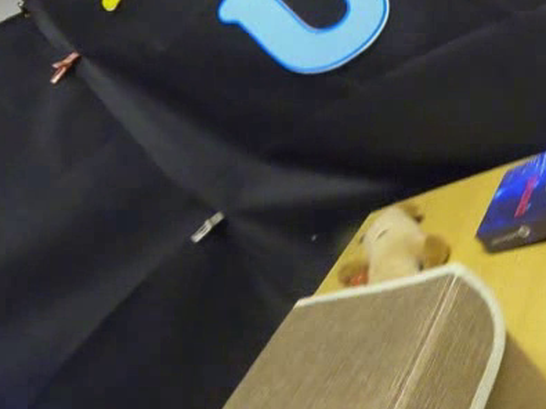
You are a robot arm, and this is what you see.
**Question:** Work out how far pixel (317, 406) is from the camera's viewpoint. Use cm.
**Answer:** 25.2 centimeters

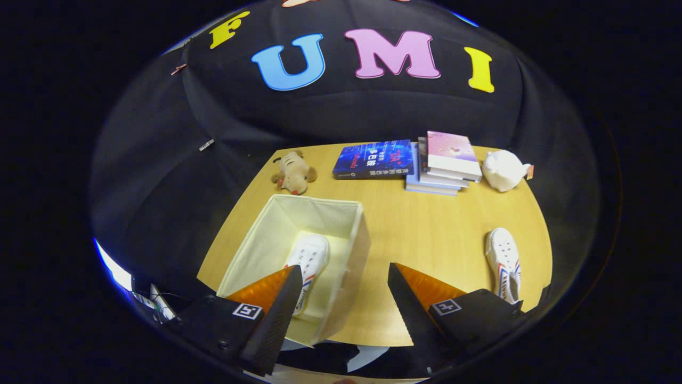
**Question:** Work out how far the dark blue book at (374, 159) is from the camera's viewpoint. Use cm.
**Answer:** 55.1 centimeters

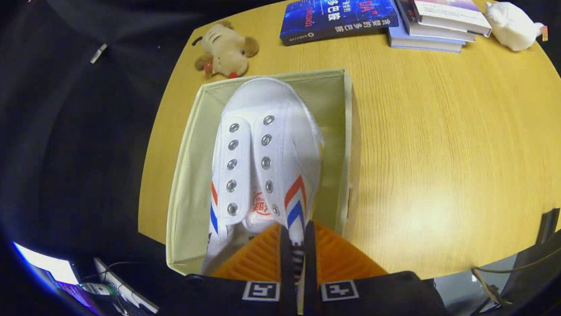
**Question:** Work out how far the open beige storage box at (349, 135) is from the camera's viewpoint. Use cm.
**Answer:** 17.5 centimeters

